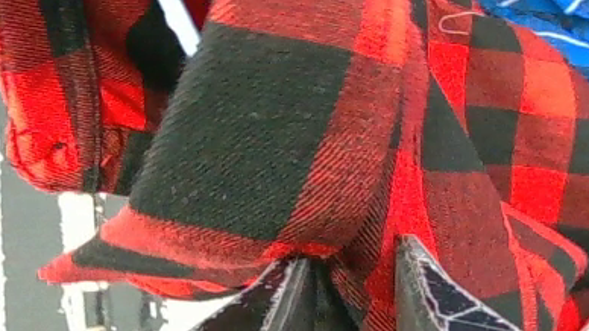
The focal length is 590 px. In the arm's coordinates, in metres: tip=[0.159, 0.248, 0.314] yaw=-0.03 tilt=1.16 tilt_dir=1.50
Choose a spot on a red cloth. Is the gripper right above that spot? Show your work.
Red cloth: pixel (354, 110)
Going straight down, the gripper lands at: (355, 254)
Error right in the picture: about -0.004 m
Error up in the picture: about 0.025 m
Picture right, in the arm's axes = (cos(yaw), sin(yaw)) = (cos(-0.03), sin(-0.03)) = (1.000, -0.030)
Picture up, in the arm's axes = (-sin(yaw), cos(yaw)) = (0.030, 1.000)
Move = error right * picture right + error up * picture up = -0.004 * (1.000, -0.030) + 0.025 * (0.030, 1.000) = (-0.003, 0.025) m
Goal = tip + move = (0.159, 0.248) + (-0.003, 0.025) = (0.156, 0.273) m
Distance to move = sqrt((-0.003)^2 + 0.025^2) = 0.025 m
Lined up (within 0.02 m)? 0.025 >= 0.02, so no
